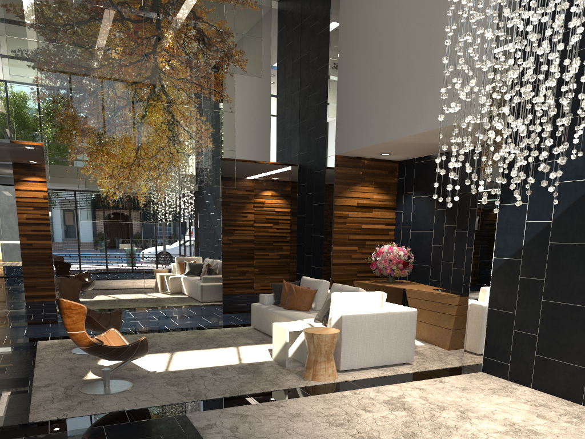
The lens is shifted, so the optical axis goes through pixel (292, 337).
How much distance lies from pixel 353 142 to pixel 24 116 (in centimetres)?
465

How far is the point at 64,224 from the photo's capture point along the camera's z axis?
25.7 ft

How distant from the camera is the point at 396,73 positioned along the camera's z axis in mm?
6598

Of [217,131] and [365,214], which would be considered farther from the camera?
[365,214]

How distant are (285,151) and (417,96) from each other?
3.41 meters

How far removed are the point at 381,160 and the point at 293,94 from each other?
7.00 ft

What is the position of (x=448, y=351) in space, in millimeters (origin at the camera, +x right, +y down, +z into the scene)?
(2100, 179, 6622)

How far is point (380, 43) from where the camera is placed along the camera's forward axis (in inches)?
270

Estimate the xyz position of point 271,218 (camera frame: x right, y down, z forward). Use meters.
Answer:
(-0.53, -3.02, 12.42)

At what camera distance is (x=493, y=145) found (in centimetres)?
526

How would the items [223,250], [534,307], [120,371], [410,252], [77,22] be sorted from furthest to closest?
[223,250]
[410,252]
[77,22]
[120,371]
[534,307]

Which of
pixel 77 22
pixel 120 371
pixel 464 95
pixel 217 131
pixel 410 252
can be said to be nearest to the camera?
pixel 464 95

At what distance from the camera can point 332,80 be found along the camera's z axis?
317 inches

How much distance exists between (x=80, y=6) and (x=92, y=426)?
5931 millimetres

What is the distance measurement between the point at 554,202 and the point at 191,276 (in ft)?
20.6

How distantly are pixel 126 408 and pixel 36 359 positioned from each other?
2.26 m

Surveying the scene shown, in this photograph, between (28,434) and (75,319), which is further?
(75,319)

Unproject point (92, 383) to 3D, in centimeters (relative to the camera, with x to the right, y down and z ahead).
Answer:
(-201, 45, 493)

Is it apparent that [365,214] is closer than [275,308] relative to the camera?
No

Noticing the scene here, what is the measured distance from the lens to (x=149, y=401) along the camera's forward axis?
4.47m

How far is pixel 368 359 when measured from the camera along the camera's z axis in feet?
18.4

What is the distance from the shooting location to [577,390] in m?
4.62

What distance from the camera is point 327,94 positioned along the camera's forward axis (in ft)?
27.0
